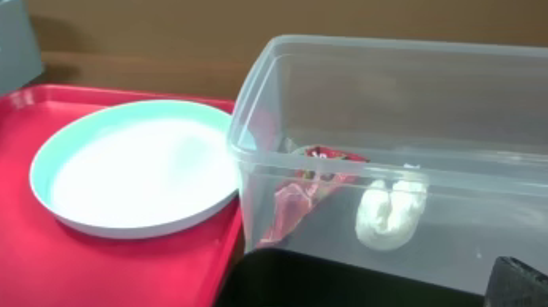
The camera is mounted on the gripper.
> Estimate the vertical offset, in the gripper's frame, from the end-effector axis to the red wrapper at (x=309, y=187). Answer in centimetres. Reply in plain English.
The up/down offset of the red wrapper at (x=309, y=187) from the tool axis, in the gripper's own frame, is 9.4cm down.
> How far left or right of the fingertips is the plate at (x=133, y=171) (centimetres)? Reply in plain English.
To line the gripper up with the plate at (x=133, y=171), it needs to move 9.2cm to the left.
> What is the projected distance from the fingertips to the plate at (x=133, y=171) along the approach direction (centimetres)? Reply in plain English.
The remaining forward travel before the fingers are even with the plate at (x=133, y=171) is 29.9cm.
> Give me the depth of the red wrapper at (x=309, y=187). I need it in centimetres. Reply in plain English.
From where the picture was taken, the red wrapper at (x=309, y=187) is about 28.2cm away.
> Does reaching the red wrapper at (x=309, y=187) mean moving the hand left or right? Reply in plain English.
To reach the red wrapper at (x=309, y=187), the hand has to go right.
